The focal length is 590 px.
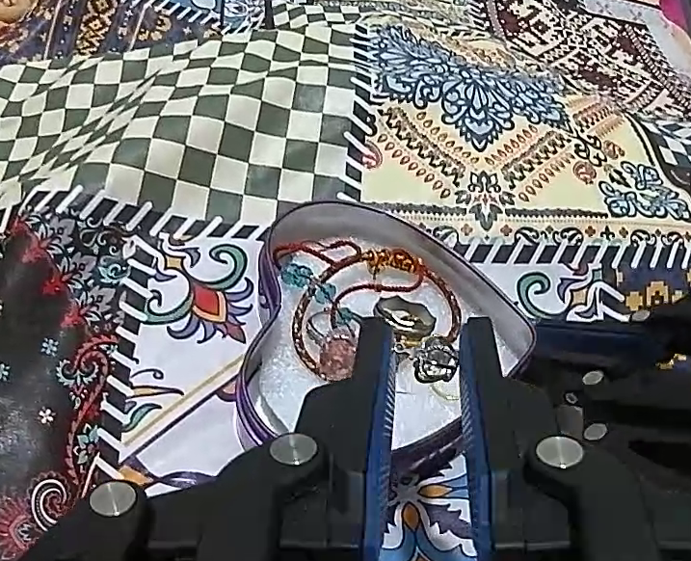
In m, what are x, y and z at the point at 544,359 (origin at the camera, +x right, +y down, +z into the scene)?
(0.072, 0.030, 0.207)

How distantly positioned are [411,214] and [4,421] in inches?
7.45

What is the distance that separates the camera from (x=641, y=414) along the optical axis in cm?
15.7

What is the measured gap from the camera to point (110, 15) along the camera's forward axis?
0.41 meters

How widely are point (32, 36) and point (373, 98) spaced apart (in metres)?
0.29

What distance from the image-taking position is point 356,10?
1.486 ft

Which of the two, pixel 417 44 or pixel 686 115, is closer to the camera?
pixel 417 44

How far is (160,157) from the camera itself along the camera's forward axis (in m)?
0.23

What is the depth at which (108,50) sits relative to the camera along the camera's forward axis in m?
0.40

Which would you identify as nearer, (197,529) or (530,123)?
(197,529)

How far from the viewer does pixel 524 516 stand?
73 mm

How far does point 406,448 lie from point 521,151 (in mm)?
168

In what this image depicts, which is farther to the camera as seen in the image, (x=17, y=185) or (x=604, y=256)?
(x=604, y=256)

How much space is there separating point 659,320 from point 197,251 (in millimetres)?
178

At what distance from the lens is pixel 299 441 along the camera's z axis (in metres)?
0.09

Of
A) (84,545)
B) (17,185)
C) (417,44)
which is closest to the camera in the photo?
(84,545)

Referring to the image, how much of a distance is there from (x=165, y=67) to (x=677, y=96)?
48.8 cm

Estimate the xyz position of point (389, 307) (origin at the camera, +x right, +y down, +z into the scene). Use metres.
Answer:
(0.015, 0.010, 0.205)

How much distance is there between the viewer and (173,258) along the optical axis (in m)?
0.23

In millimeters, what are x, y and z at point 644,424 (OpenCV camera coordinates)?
(85, 45, 155)

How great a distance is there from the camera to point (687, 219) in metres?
0.26

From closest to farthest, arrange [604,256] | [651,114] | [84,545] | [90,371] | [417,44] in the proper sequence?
[84,545] < [90,371] < [604,256] < [417,44] < [651,114]

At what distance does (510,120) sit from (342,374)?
166 mm
